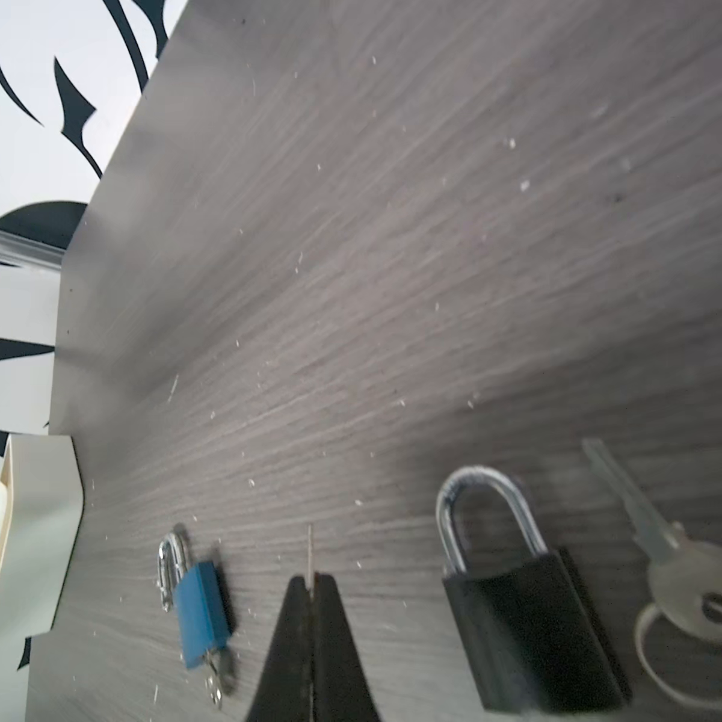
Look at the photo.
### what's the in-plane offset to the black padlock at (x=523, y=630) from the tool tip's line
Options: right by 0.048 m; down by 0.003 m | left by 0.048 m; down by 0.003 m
right by 0.048 m; down by 0.003 m

